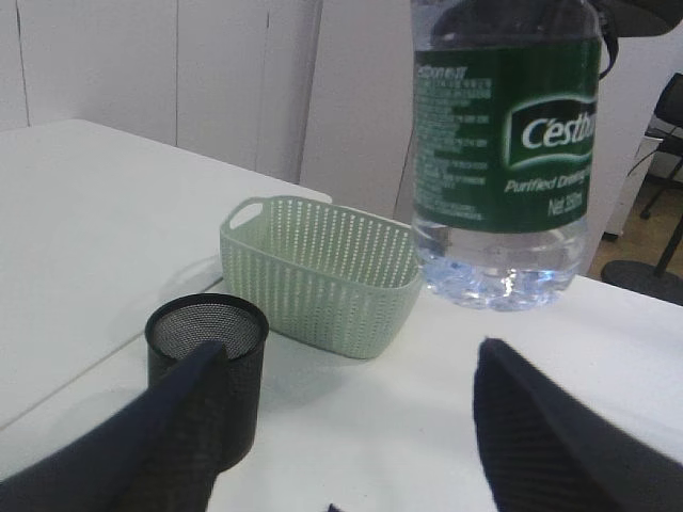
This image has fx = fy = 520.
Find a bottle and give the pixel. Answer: (502,159)
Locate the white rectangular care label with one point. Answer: I can't find the white rectangular care label in this picture.
